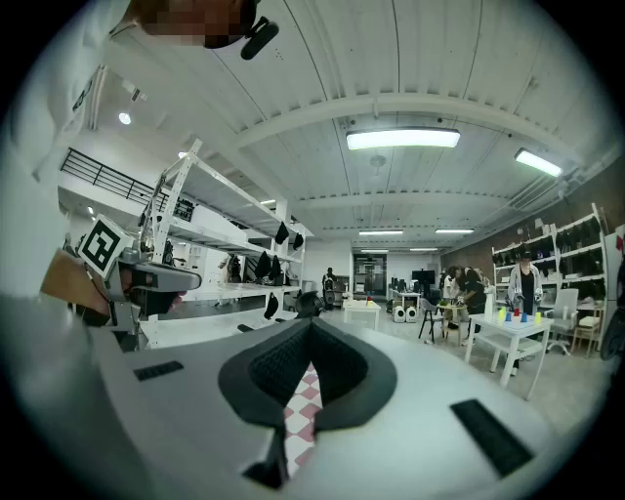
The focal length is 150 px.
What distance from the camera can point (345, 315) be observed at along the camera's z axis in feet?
7.18

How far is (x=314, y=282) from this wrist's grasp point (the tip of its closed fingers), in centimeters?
525.2

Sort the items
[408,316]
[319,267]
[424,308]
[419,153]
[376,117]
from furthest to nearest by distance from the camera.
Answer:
[319,267], [408,316], [424,308], [419,153], [376,117]

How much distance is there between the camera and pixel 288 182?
2605mm

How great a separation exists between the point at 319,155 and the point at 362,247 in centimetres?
416.3

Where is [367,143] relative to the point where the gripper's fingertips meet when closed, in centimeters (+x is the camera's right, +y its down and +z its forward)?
(56.2, -110.5, 113.7)

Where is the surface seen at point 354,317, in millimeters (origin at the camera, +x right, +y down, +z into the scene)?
(1206, 1974, 3848)

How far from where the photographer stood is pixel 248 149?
5.878ft

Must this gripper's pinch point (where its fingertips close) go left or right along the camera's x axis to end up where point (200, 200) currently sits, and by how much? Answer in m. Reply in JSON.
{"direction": "left", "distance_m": 1.121}

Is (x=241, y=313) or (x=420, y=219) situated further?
(x=420, y=219)

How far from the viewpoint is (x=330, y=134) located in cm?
154.4

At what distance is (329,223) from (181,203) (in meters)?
8.07

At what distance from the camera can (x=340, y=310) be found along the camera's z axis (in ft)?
16.21

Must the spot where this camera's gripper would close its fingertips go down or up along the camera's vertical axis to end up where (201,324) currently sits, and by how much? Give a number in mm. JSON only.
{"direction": "down", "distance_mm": 669}

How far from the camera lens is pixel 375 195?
2.73m

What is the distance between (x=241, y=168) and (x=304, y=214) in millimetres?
2001

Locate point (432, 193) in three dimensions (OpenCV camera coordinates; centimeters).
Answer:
(235.1, -106.3, 233.0)

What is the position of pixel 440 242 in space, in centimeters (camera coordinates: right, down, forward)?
(495.8, -20.5, 462.7)

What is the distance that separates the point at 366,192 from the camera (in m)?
2.75

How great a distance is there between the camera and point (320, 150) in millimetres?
1828

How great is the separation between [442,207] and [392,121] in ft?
8.83

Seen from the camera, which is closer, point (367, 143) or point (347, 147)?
point (367, 143)

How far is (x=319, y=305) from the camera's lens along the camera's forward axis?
119.3 cm

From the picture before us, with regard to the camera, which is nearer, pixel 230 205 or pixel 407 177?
pixel 230 205

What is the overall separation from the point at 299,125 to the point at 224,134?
974 mm

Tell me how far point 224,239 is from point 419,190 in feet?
10.62

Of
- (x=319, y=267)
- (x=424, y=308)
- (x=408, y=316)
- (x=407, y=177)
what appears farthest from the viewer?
(x=319, y=267)
